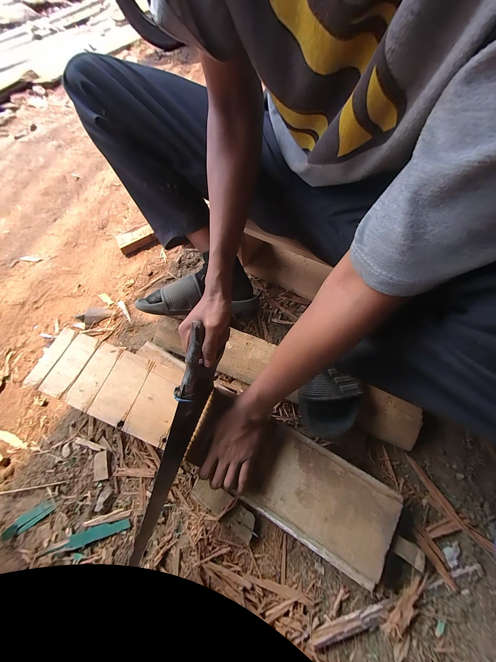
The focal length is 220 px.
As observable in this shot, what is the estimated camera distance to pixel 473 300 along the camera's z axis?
0.433 feet

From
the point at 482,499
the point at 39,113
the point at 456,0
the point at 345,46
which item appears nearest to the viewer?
the point at 456,0

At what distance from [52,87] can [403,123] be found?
1.787 metres

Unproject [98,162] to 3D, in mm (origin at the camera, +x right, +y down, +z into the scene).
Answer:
(-586, -658, 854)

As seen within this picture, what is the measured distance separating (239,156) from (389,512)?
558 millimetres

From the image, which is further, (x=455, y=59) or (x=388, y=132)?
(x=388, y=132)

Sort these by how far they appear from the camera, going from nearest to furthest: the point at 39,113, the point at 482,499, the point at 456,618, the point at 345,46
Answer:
the point at 345,46, the point at 456,618, the point at 482,499, the point at 39,113

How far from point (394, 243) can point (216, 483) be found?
0.373 meters

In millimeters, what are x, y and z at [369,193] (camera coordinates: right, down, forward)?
(118, -134, 212)

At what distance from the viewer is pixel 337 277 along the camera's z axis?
195 mm

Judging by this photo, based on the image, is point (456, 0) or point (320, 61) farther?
point (320, 61)

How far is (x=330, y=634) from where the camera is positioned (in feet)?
1.050

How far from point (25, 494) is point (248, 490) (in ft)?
1.469

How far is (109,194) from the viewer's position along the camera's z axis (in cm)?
75.6

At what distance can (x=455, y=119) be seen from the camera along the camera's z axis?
10.3cm

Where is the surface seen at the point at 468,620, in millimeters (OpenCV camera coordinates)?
(315, 414, 312)

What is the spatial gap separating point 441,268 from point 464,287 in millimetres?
22

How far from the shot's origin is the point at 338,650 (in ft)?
1.050

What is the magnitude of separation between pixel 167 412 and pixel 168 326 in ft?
0.619

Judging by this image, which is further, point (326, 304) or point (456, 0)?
point (326, 304)

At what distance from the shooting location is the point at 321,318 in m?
0.206

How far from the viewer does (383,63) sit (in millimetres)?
128

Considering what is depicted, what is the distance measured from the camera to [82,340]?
453 mm
